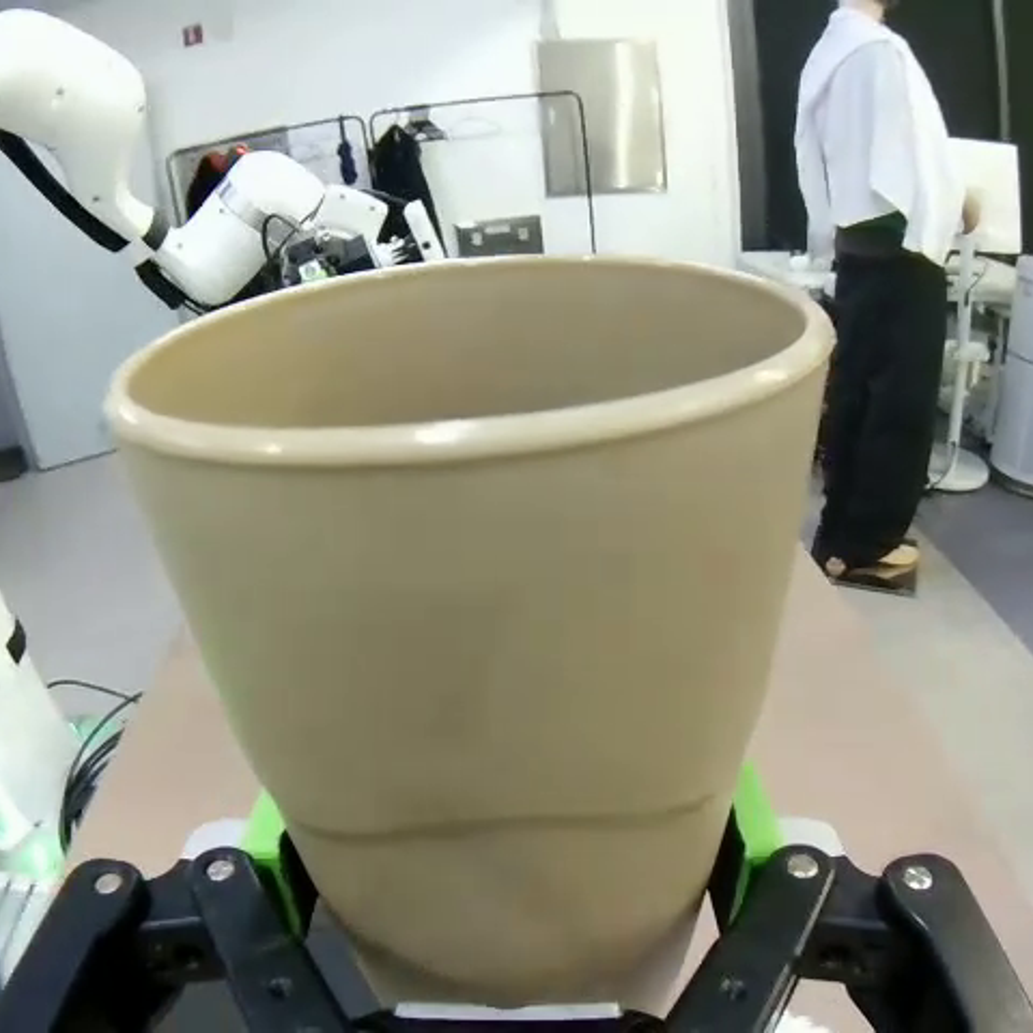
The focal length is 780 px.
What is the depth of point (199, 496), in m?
0.061
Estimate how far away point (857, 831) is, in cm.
40.5
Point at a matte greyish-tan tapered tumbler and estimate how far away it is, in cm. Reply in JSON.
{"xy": [485, 605], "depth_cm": 6.2}
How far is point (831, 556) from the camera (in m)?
2.174
